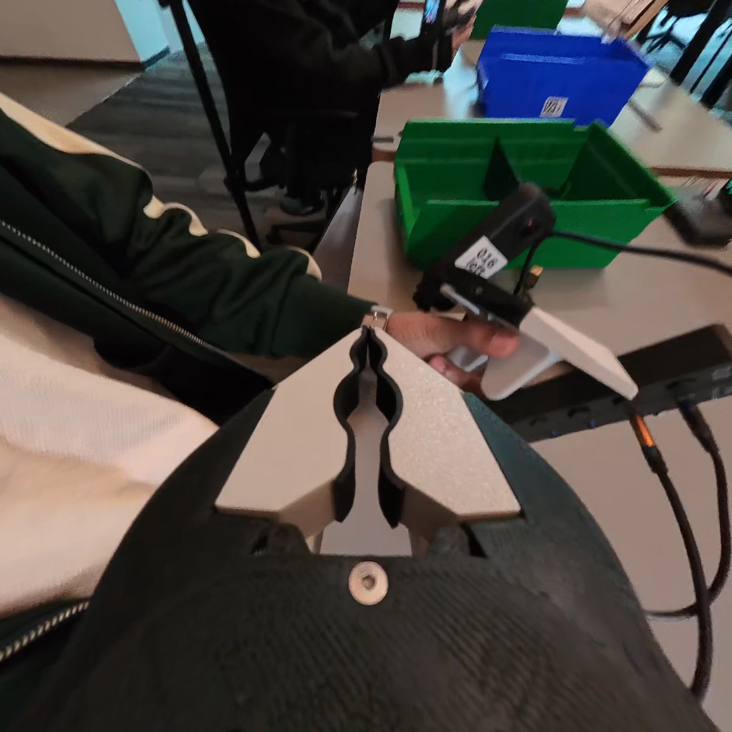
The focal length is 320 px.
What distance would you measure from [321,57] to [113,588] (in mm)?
981

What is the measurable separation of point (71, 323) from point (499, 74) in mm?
807

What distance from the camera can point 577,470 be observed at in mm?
292

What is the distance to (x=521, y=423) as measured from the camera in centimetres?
19.1

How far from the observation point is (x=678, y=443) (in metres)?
0.305

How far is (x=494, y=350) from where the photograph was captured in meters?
0.202

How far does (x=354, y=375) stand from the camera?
0.336 feet

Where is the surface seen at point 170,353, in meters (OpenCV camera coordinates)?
(-0.165, -0.011, 0.277)

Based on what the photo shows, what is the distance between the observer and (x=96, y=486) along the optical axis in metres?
0.199

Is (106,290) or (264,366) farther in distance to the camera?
(264,366)

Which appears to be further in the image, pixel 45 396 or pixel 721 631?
pixel 721 631

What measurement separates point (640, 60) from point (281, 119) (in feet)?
2.557

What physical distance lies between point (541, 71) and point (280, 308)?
719 mm

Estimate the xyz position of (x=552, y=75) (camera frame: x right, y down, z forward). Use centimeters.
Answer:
(35.8, -55.7, 60.4)

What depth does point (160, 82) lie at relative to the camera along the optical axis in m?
2.776

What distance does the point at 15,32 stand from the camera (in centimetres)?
275.6

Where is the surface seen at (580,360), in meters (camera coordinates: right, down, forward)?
(0.110, -0.003, 0.165)

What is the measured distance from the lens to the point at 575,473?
29.0cm

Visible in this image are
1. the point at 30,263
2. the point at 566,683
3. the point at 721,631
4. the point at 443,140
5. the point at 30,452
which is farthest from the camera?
the point at 443,140

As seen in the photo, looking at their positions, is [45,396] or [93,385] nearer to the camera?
[45,396]

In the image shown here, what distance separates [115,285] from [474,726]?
341mm

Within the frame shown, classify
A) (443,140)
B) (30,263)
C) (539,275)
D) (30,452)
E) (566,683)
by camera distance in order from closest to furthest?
1. (566,683)
2. (30,452)
3. (30,263)
4. (539,275)
5. (443,140)

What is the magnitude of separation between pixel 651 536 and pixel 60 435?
16.72 inches
